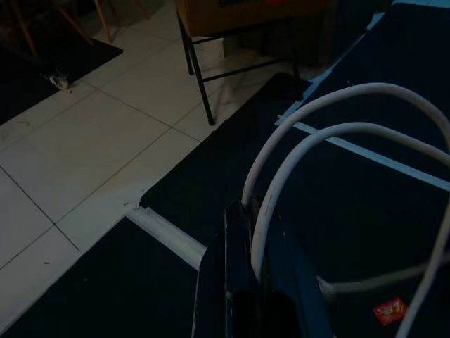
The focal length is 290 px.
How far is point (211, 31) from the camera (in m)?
0.865
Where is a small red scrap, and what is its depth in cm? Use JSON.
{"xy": [387, 310], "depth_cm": 63.5}
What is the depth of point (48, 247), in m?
0.912
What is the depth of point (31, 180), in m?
1.104
